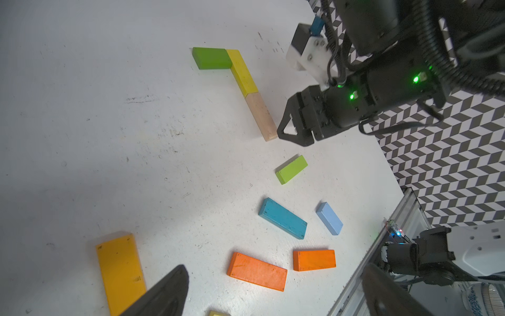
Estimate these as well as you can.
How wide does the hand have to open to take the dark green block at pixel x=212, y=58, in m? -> About 0.037 metres.
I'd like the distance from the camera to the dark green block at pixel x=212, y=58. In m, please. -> About 0.313 metres.
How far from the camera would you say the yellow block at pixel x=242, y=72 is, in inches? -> About 13.5 inches.
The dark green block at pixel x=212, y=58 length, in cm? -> About 6.6 centimetres.
